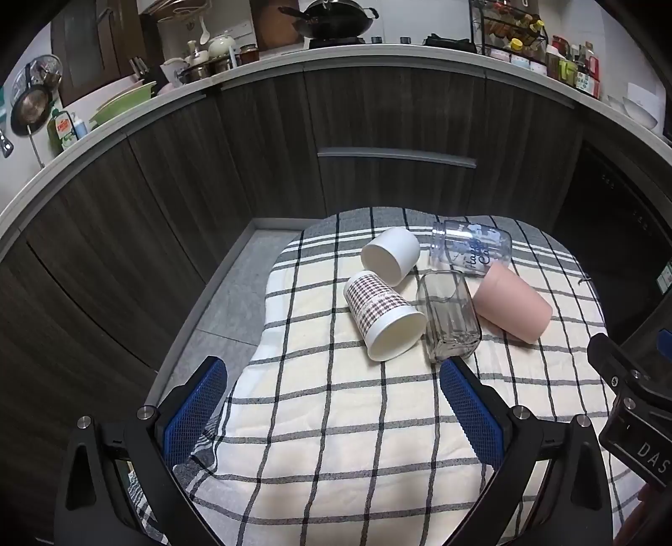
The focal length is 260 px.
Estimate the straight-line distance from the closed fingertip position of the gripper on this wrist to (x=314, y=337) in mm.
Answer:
195

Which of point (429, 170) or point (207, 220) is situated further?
point (207, 220)

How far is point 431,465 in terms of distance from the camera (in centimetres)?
20.3

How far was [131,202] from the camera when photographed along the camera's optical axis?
549mm

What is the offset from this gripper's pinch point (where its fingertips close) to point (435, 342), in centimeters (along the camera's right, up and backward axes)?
(10.6, -2.6, -11.9)

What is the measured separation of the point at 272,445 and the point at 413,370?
7.13 inches

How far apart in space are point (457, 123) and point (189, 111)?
926 millimetres

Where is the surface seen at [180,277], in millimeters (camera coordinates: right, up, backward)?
(-548, 27, -813)

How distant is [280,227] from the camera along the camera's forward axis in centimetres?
124.8

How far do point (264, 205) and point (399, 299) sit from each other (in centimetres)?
104.5

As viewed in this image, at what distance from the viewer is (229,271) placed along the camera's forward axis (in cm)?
112.7

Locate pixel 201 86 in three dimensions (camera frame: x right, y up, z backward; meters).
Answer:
(-0.483, 0.727, -0.641)

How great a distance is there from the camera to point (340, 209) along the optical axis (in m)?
1.074

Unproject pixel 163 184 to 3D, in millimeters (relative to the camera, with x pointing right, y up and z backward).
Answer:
(-549, 325, -655)

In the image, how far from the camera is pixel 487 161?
72.6 centimetres

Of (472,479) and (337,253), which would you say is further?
(337,253)

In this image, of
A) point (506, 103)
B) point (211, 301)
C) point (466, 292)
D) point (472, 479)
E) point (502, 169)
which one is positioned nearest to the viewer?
point (472, 479)

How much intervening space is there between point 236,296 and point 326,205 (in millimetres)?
548

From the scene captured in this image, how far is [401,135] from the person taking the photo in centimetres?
76.1

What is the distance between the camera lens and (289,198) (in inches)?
42.97

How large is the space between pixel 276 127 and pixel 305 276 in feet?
2.490

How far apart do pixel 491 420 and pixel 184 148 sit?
999 mm

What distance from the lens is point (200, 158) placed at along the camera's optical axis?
79.1 centimetres

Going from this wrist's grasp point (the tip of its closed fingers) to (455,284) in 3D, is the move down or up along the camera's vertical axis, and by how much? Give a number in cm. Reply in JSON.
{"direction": "up", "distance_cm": 3.5}

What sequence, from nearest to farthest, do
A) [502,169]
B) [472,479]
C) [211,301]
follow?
1. [472,479]
2. [502,169]
3. [211,301]

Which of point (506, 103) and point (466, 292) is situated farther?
point (506, 103)

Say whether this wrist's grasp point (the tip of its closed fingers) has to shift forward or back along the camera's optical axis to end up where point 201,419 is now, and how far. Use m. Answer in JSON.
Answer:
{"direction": "back", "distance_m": 0.054}
